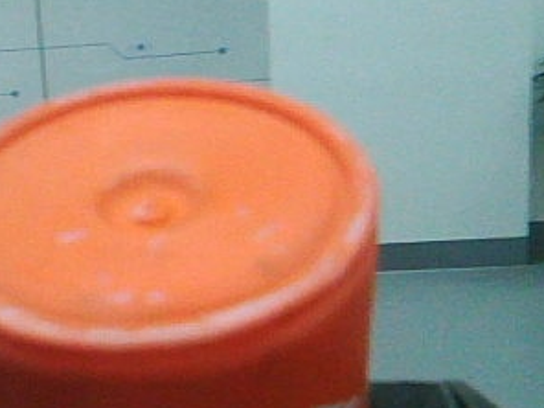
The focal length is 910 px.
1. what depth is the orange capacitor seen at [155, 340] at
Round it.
3 in
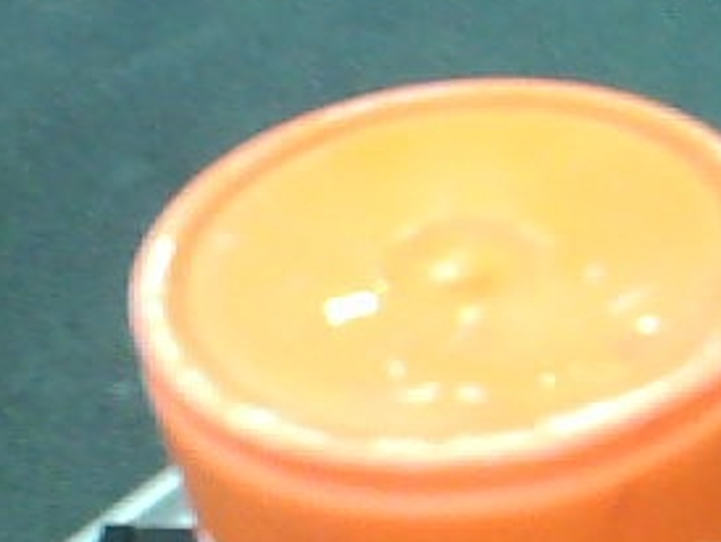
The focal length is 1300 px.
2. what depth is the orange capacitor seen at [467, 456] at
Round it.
3 in
